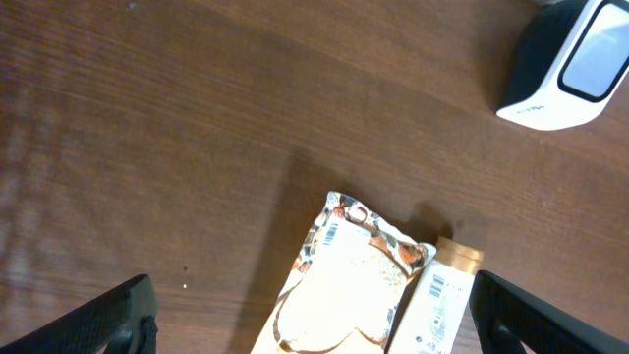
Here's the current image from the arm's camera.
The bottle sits 280mm from the gripper's fingertips.
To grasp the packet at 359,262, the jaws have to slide right.
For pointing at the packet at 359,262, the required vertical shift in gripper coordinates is down.
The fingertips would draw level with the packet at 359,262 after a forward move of 171mm.
